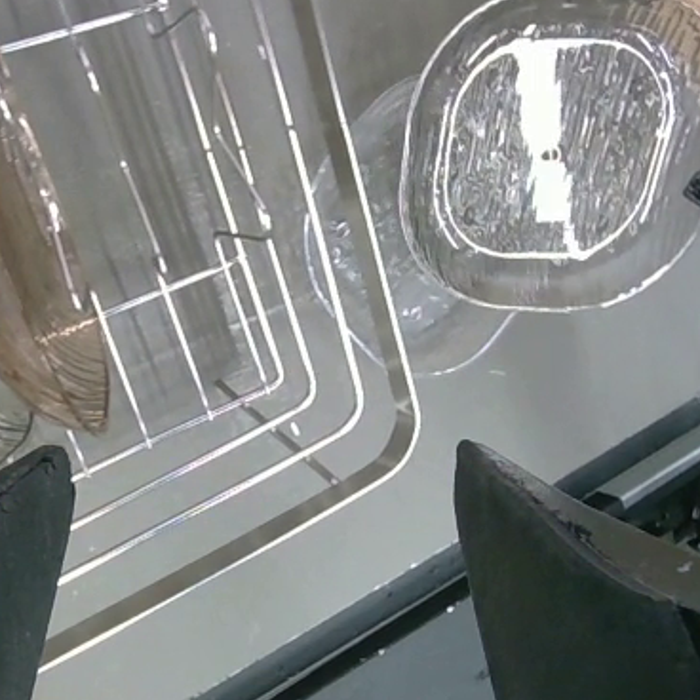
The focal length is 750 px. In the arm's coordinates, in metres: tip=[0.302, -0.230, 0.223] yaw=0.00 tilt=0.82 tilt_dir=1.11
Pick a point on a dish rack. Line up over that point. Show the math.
Dish rack: pixel (158, 33)
Spot straight below the gripper: (68, 344)
Gap right in the picture ~ 0.042 m
Gap up in the picture ~ 0.135 m
Picture right, in the arm's axes = (cos(yaw), sin(yaw)) = (cos(0.00), sin(0.00)) = (1.000, 0.000)
Picture up, in the arm's axes = (-sin(yaw), cos(yaw)) = (0.000, 1.000)
Move = gap right * picture right + gap up * picture up = 0.042 * (1.000, 0.000) + 0.135 * (0.000, 1.000) = (0.042, 0.135) m
Target = tip + move = (0.302, -0.230) + (0.042, 0.135) = (0.344, -0.095) m
Length of the move = sqrt(0.042**2 + 0.135**2) = 0.141 m
Lined up to begin with (within 0.02 m)? 0.141 >= 0.02, so no
